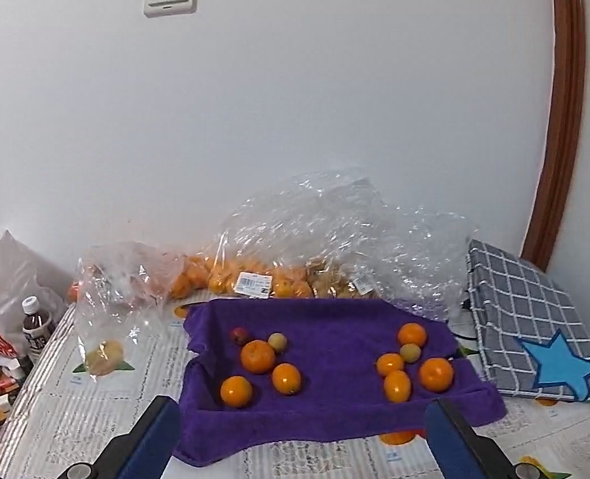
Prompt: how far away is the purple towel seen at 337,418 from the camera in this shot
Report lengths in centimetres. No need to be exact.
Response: 31 cm

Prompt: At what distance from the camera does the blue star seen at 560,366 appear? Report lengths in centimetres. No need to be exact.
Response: 39 cm

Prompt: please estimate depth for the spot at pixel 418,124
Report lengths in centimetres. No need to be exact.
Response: 61 cm

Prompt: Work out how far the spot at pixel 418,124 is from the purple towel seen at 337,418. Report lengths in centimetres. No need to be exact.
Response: 53 cm

